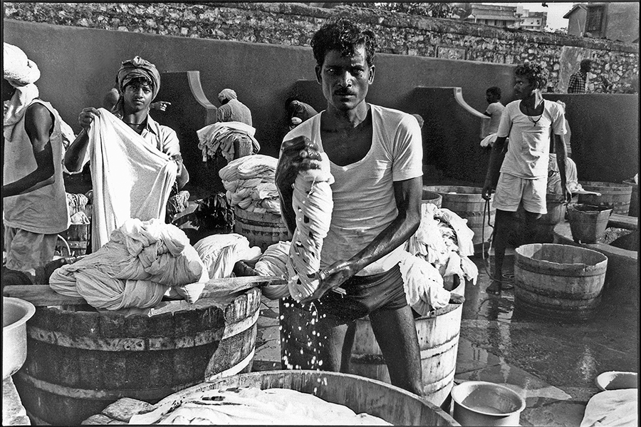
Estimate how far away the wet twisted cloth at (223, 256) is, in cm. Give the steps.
Edges: (208, 274), (260, 248)
Physical size ≈ 32.1 cm
Apparent size = √((260 - 208)² + (274 - 248)²) = 58 px
Focal length ≈ 520 px
Distance from the camera = focal length · physical size / apparent size = 520 · 32.1 / 58 = 287.8 cm
